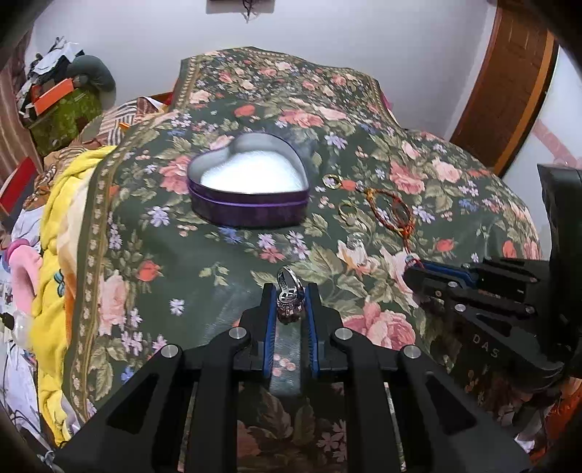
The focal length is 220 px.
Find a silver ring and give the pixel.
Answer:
[289, 289]

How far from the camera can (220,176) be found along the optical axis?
178mm

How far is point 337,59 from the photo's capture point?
3.893 feet

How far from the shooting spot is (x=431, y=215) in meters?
0.218

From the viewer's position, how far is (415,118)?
1.658 meters

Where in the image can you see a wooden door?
(509, 91)

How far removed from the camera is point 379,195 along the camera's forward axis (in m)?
0.228

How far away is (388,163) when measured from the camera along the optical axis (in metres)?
0.267

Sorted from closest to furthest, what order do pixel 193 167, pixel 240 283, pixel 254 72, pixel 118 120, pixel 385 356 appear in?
pixel 385 356, pixel 240 283, pixel 193 167, pixel 254 72, pixel 118 120

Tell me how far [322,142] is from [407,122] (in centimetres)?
201.6

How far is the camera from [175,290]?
127 mm

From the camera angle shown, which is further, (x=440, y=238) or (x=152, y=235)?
(x=440, y=238)

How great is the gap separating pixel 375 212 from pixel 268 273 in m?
0.122

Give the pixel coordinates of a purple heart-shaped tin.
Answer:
(249, 187)

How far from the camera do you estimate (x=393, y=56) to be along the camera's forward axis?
1160 mm

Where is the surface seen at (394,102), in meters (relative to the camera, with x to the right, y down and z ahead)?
(0.877, -1.123, 1.517)

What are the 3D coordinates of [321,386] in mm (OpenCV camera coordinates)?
(17, 86, 104)

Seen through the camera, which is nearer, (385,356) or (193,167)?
(385,356)

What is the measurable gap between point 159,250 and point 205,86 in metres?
0.523

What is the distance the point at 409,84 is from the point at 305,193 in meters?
1.974
